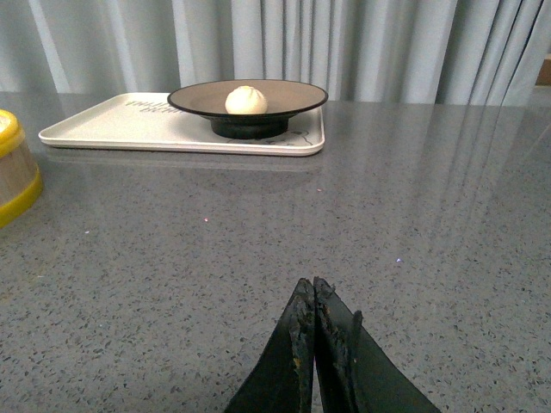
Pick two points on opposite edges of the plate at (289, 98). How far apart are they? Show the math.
Real span ~ 16.7 cm
Edges: (178, 109), (312, 109)
Span in the image = 312 - 178 = 134 px
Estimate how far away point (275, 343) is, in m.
0.071
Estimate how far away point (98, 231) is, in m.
0.280
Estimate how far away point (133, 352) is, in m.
0.183
